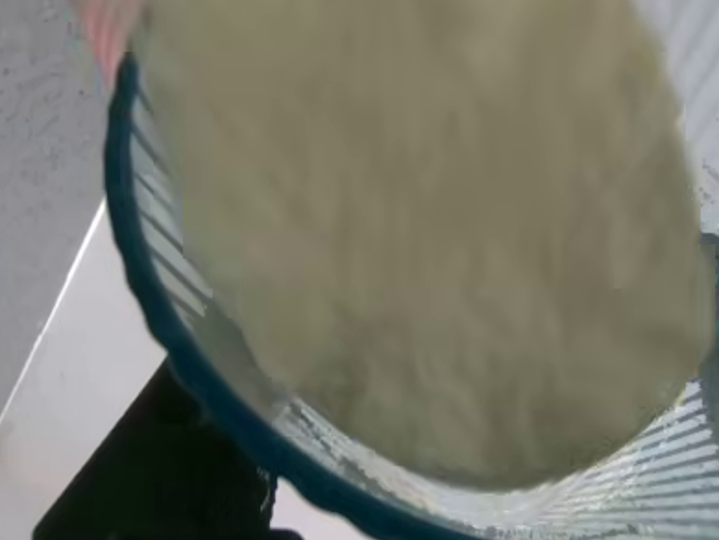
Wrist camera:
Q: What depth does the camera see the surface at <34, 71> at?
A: ~310mm.
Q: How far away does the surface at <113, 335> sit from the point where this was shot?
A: ~677mm.
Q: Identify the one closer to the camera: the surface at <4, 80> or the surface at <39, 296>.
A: The surface at <4, 80>.
